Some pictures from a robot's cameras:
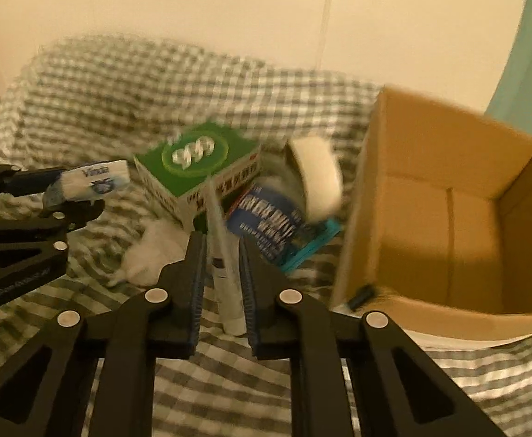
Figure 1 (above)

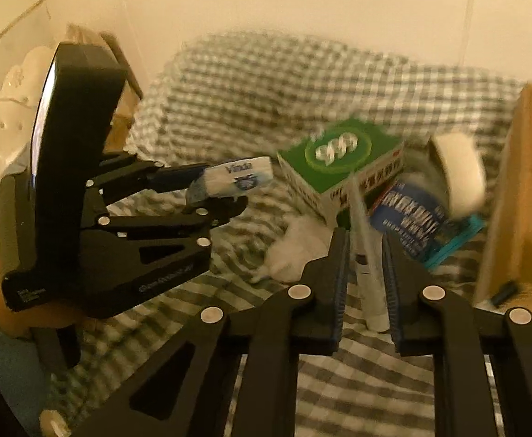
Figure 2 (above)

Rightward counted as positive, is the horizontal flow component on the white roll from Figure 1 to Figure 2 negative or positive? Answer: Positive
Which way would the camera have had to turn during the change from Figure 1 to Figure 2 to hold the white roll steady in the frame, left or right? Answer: Right
